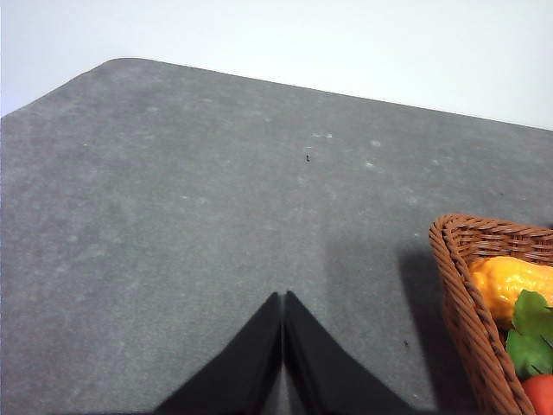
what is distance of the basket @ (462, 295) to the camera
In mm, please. 223
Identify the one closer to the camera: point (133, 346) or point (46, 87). point (133, 346)
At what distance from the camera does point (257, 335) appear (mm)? 96
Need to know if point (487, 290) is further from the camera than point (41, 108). no
